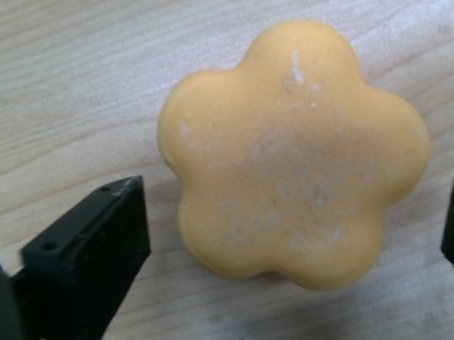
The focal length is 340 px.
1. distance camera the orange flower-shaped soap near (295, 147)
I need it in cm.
7.2 centimeters.
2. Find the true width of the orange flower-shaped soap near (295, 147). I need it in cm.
5.9 centimeters.
